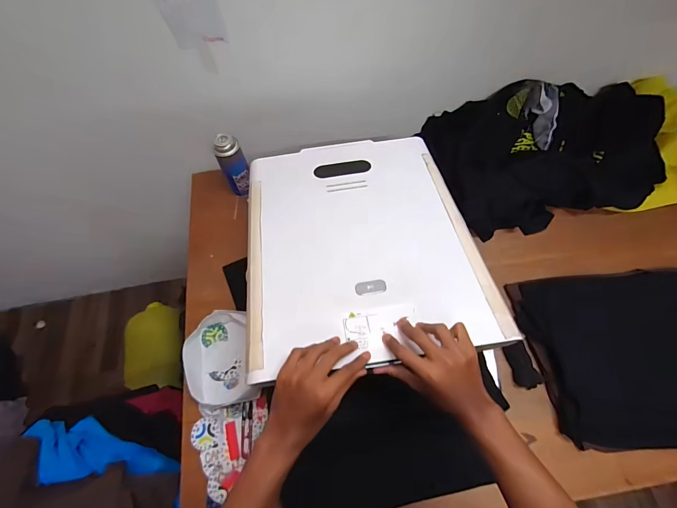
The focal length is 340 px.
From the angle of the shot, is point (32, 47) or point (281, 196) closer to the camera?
point (281, 196)

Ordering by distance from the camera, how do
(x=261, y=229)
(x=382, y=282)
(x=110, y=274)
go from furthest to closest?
(x=110, y=274)
(x=261, y=229)
(x=382, y=282)

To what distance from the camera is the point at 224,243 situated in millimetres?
870

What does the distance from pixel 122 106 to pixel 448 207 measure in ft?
5.23

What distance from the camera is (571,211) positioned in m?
0.86

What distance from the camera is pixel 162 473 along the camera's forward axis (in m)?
0.76

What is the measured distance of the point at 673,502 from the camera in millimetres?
1220

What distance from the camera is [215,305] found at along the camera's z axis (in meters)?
0.82

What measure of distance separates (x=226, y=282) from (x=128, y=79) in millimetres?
1278

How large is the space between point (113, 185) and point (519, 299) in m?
1.75

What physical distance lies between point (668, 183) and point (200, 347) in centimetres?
120.1

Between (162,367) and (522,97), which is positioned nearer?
(522,97)

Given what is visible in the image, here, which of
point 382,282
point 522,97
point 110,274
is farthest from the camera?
point 110,274

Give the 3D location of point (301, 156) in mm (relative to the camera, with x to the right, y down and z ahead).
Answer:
(-83, -219, 757)

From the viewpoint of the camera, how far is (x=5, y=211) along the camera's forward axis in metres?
1.26

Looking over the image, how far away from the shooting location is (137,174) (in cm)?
168.3

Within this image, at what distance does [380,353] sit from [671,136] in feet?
3.10

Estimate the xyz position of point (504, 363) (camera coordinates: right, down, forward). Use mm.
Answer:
(355, 235, 724)

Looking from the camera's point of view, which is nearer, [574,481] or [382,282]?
[382,282]

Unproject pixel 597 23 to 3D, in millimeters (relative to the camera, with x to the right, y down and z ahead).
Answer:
(662, -590, 864)

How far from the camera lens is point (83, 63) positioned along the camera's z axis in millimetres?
1340

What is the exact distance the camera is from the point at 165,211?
186.5cm

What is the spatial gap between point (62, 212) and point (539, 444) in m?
1.84
